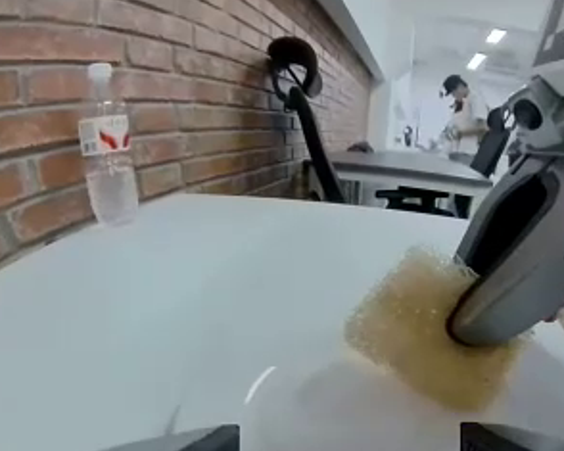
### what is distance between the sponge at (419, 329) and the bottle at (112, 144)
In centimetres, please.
44.5 cm.

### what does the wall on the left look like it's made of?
reddish brick

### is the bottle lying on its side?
no, it's standing upright.

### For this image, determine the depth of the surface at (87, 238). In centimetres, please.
40.3 cm.

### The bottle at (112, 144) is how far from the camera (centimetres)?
40.2 cm.

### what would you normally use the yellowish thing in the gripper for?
scrubbing and cleaning dishes

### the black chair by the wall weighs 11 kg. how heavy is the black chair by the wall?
11 kg

